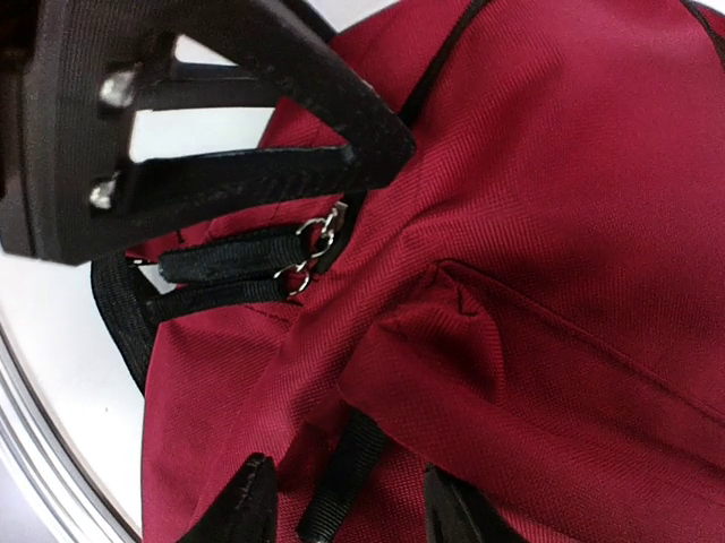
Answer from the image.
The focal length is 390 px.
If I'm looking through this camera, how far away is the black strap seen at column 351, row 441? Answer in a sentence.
The black strap seen at column 351, row 441 appears at a camera distance of 94 mm.
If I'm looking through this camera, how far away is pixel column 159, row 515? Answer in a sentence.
Pixel column 159, row 515 appears at a camera distance of 121 mm.
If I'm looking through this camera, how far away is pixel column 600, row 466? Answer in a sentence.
Pixel column 600, row 466 appears at a camera distance of 73 mm.
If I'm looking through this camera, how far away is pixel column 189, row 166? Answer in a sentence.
Pixel column 189, row 166 appears at a camera distance of 71 mm.
